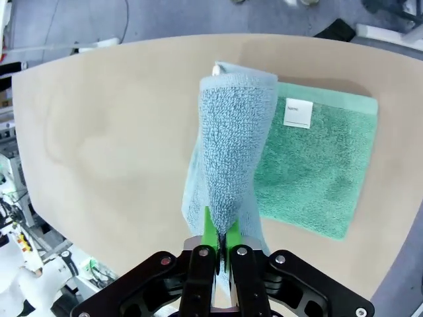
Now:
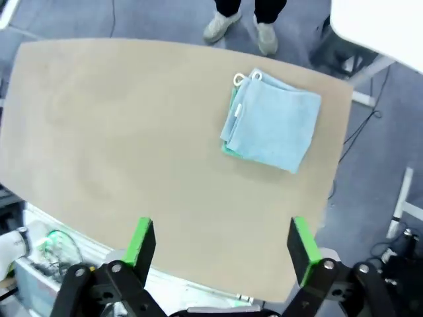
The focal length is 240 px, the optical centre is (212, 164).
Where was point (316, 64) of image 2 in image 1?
[372, 8]
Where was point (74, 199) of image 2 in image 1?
[93, 238]
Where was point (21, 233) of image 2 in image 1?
[64, 258]
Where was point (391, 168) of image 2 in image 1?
out of view
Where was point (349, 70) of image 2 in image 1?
[414, 13]
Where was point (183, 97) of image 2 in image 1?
[164, 123]
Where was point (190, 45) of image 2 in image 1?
[156, 41]
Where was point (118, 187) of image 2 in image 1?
[126, 233]
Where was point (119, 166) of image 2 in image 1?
[120, 211]
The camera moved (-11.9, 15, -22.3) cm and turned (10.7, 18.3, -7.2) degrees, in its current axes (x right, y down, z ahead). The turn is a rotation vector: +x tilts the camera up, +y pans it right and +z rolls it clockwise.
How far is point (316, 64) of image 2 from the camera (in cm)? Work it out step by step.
Same point in image 1: (372, 8)
Lens distortion: too large to triangulate
Estimated depth: about 128.0 cm
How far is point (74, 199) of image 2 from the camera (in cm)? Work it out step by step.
Same point in image 1: (93, 238)
Lens distortion: too large to triangulate
Estimated depth: about 65.4 cm
